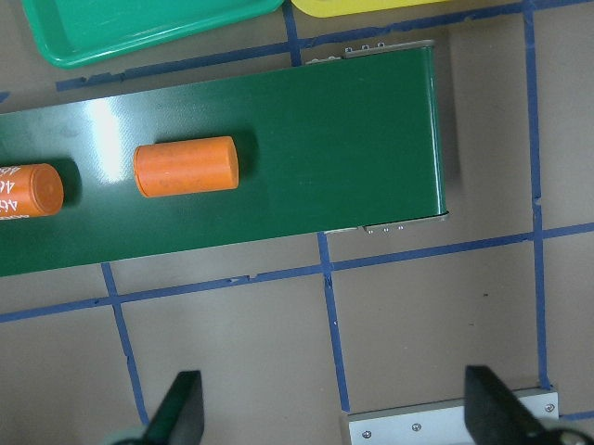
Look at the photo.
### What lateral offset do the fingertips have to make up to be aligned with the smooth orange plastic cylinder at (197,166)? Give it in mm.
98 mm left

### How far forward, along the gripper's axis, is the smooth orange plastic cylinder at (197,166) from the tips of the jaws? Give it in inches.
Approximately 8.3 in

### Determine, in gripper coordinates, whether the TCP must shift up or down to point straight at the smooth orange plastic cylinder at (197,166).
Up

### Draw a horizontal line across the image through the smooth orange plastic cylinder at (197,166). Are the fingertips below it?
Yes

